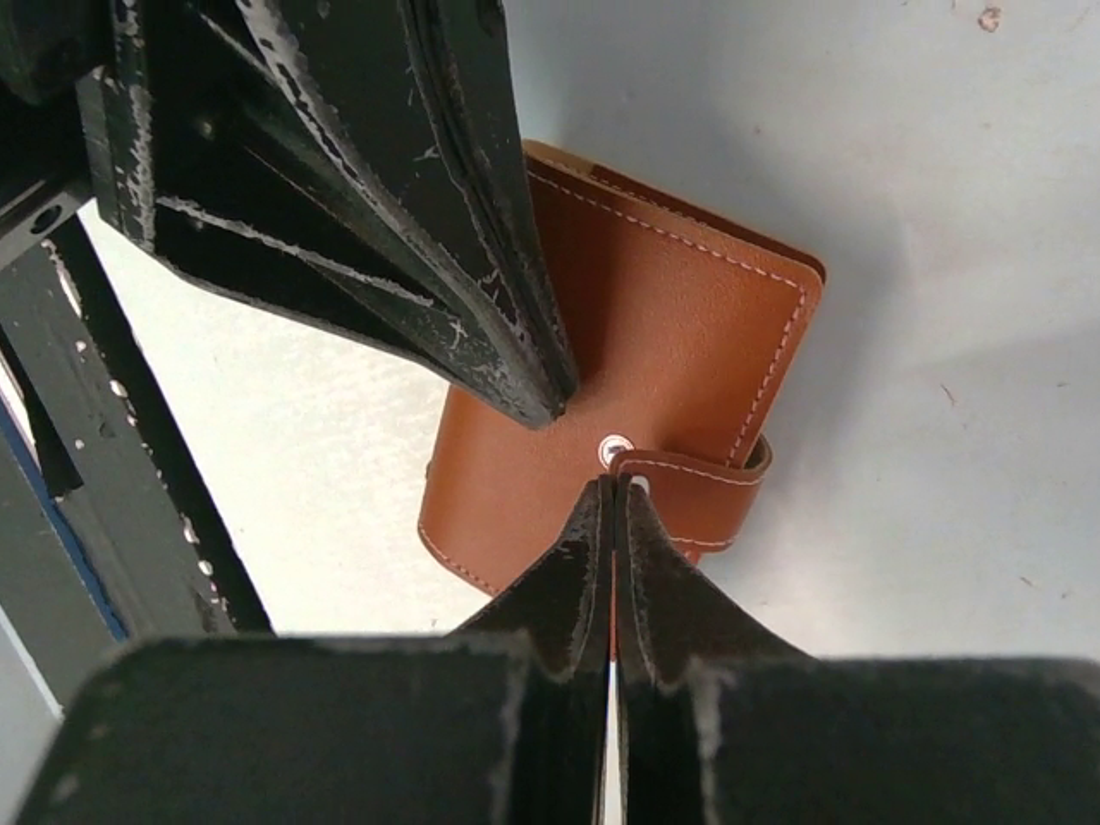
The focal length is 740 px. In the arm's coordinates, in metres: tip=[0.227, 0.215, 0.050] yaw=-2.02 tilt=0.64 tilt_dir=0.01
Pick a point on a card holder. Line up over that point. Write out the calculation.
Card holder: at (688, 296)
Going straight down, the gripper lands at: (664, 430)
Offset right in the picture ≈ 0.011 m
Offset up in the picture ≈ 0.040 m
Picture right, in the arm's axes = (cos(yaw), sin(yaw)) = (cos(-2.02), sin(-2.02)) = (-0.434, -0.901)
Picture up, in the arm's axes = (-sin(yaw), cos(yaw)) = (0.901, -0.434)
Move = offset right × picture right + offset up × picture up = 0.011 × (-0.434, -0.901) + 0.040 × (0.901, -0.434) = (0.031, -0.027) m
Goal = tip + move = (0.227, 0.215) + (0.031, -0.027) = (0.258, 0.188) m
Distance to move = √(0.031² + (-0.027)²) = 0.041 m
Lined up already (within 0.02 m)? 0.041 ≥ 0.02, so no
